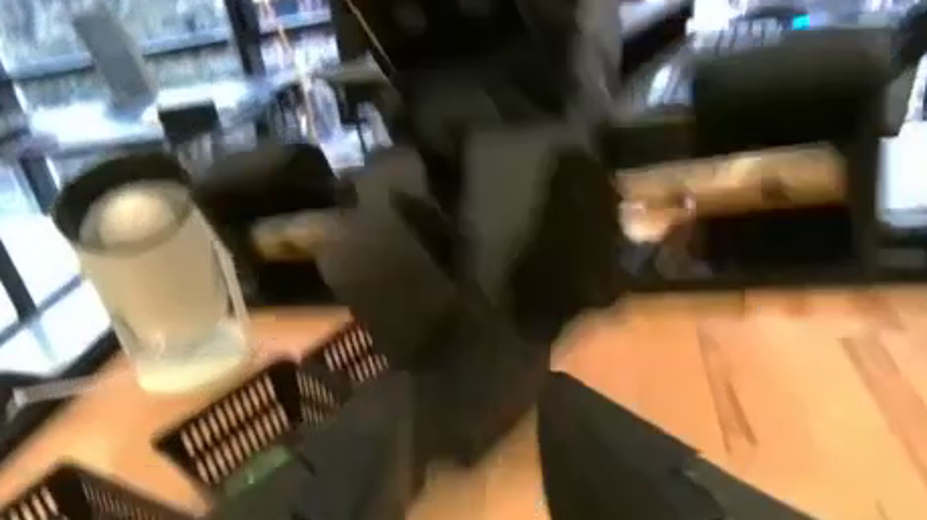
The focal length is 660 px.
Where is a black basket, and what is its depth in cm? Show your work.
Position in the image: (286, 401)
Opposite edges: (181, 468), (319, 379)
Size in pixels = √((319 − 181)² + (468 − 379)²) = 164 px
Real size ≈ 10.7 cm
Distance = focal length × real size / size in pixels = 660 × 10.7 / 164 = 43.1 cm
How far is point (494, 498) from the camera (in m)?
0.396
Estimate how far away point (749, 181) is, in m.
0.162
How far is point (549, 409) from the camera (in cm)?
9.5
